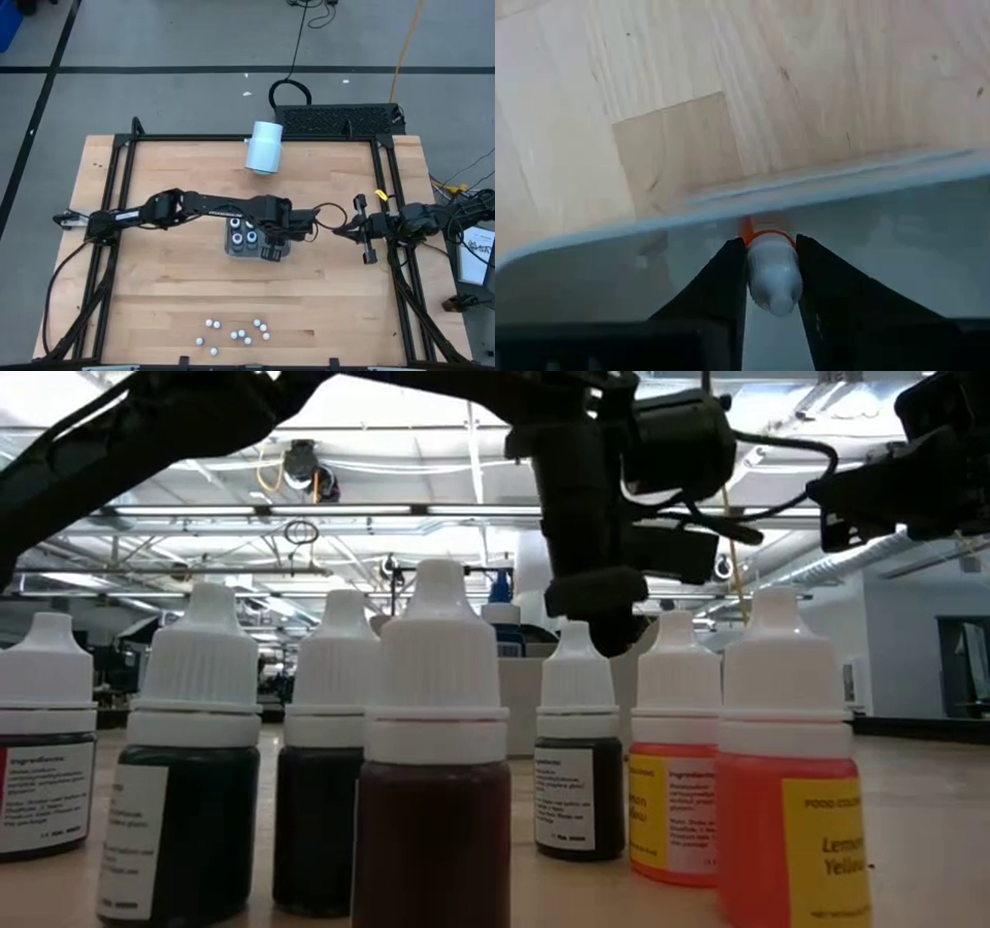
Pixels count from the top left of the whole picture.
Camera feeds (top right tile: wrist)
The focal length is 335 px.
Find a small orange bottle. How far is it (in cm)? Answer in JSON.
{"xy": [772, 270], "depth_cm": 8.4}
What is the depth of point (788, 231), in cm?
12.0
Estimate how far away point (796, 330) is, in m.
0.132
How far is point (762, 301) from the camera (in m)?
0.084
